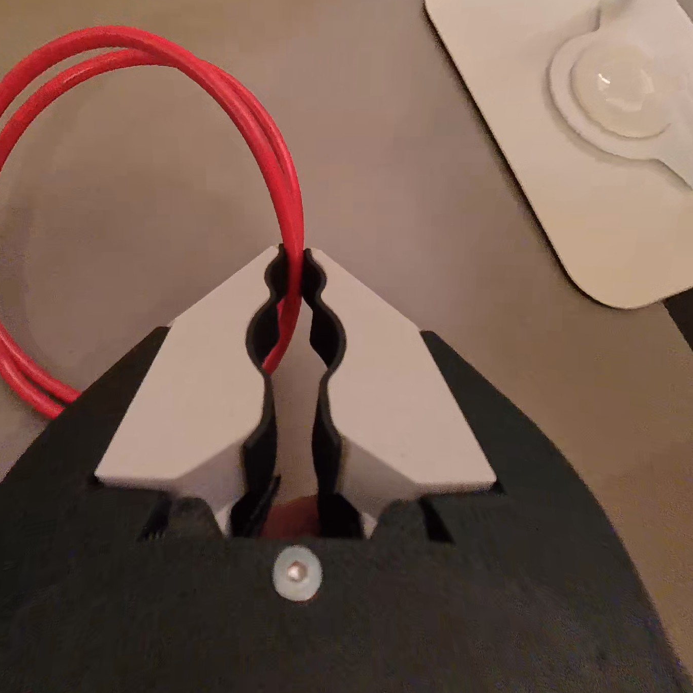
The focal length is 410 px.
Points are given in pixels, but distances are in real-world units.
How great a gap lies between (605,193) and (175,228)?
0.229 metres

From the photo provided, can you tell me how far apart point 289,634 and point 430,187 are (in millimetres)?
211

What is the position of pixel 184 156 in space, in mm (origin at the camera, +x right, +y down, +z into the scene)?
(-83, -98, 190)

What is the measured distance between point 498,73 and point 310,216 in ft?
0.472

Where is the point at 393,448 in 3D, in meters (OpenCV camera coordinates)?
(0.007, 0.016, 0.073)

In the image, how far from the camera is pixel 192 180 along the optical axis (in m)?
0.190

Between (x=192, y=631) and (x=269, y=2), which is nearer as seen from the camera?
(x=192, y=631)

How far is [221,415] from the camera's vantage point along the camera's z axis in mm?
74

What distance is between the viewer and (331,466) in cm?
7.7

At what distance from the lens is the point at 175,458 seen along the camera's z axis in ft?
0.219

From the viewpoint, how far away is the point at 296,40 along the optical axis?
0.698ft

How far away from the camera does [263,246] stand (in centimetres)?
19.3

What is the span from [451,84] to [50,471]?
0.263 metres

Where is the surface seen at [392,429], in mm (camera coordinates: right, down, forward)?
(7, 14, 76)

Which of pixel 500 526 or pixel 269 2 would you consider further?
pixel 269 2

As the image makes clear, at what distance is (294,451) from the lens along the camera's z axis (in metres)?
0.184

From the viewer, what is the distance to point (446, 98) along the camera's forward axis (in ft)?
0.744

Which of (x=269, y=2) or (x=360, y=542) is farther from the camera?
(x=269, y=2)

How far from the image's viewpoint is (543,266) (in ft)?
0.733

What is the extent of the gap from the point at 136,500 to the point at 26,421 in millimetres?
144
